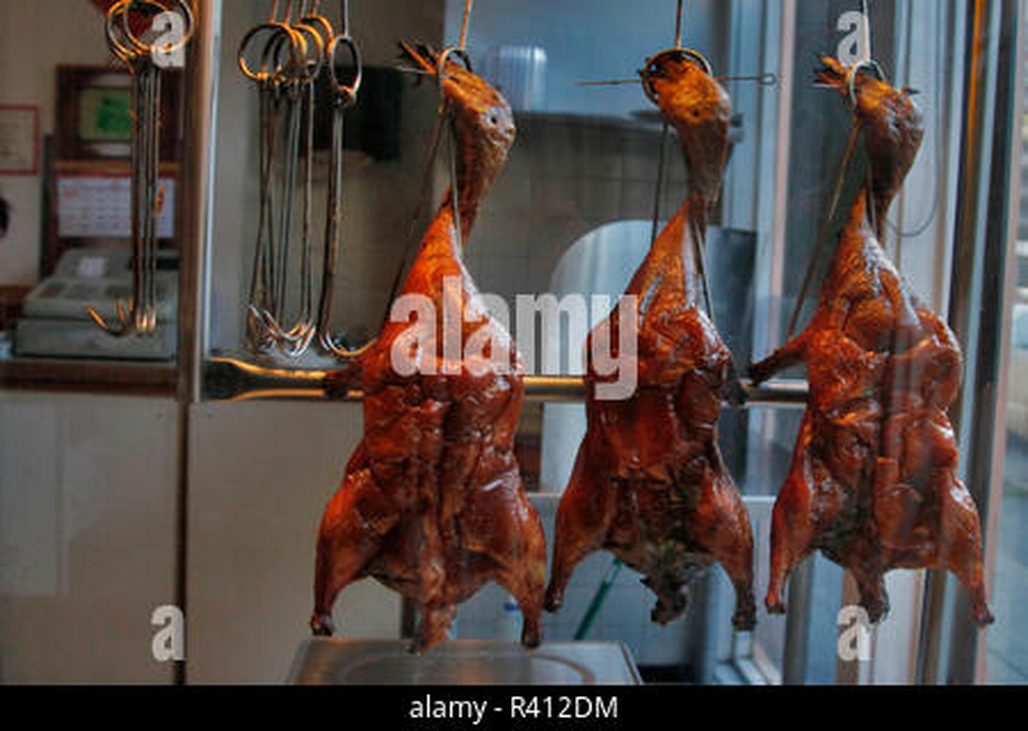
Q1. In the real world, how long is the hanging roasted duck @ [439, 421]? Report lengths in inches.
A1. Maybe 19.8 in.

